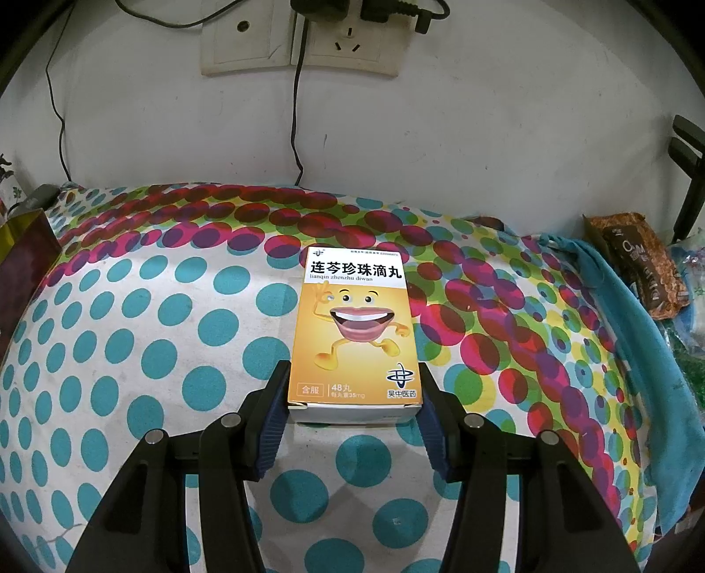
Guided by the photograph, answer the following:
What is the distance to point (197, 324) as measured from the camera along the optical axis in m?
0.136

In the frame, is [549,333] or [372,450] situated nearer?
[372,450]

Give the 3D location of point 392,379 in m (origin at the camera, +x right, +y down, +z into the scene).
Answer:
(0.016, 0.031, 0.100)

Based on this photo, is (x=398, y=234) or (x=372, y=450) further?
(x=398, y=234)

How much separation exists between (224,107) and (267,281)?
173mm

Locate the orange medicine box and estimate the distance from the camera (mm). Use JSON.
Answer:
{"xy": [355, 331], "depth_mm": 113}

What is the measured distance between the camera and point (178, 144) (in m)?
0.203

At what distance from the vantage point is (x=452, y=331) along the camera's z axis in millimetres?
155

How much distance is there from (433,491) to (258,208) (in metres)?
0.232

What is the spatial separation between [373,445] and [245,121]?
26.1 cm

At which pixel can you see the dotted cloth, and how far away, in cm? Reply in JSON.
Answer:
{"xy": [132, 353], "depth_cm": 11.6}

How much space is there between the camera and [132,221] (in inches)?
7.42

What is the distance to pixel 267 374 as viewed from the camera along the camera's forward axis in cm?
12.5

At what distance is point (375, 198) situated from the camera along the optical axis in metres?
0.245

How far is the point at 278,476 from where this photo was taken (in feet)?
0.311

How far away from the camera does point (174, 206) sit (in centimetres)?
20.5

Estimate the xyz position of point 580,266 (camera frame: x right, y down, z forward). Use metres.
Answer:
(0.252, -0.036, 0.219)

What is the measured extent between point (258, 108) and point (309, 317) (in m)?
0.195
